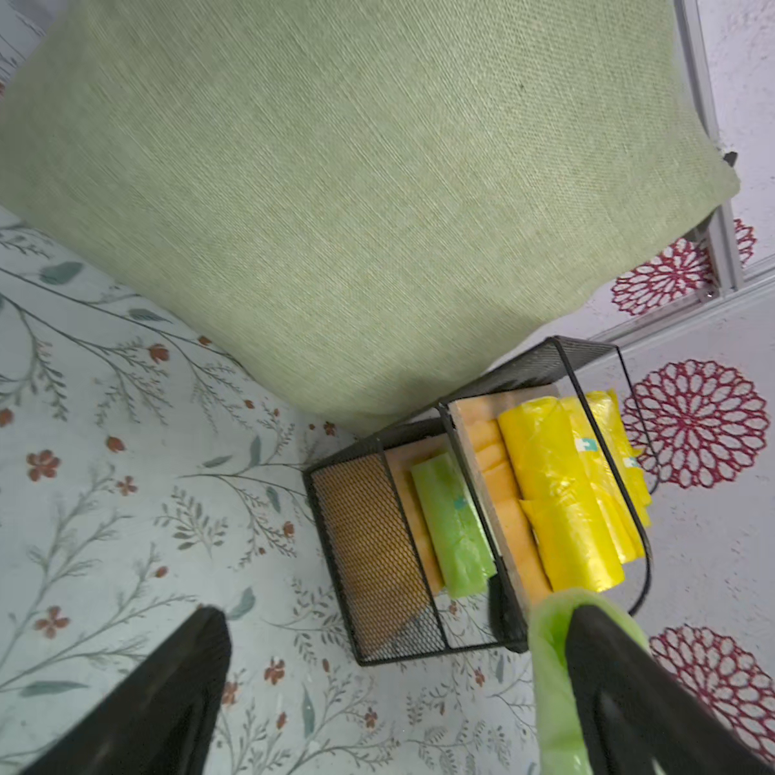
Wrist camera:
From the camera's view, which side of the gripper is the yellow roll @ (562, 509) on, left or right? Right
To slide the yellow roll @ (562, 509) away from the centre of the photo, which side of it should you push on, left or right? Left
